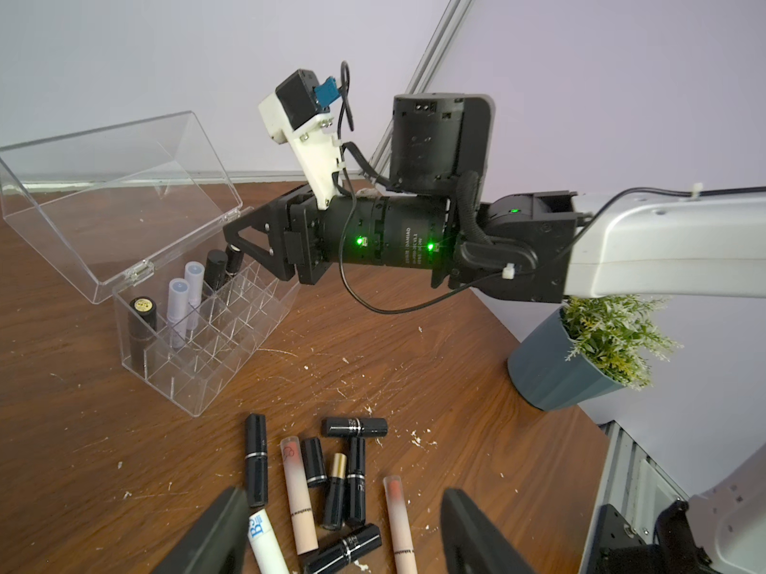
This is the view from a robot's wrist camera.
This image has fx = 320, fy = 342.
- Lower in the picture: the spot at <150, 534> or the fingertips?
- The spot at <150, 534> is lower in the picture.
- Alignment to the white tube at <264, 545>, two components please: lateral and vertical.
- In the wrist camera view, aligning the jaws with the white tube at <264, 545> takes a move of 2.4 inches to the left and 7.2 inches down.
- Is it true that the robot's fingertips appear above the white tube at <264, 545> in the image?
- Yes.
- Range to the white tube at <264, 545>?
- The image puts the white tube at <264, 545> at a depth of 10.1 inches.
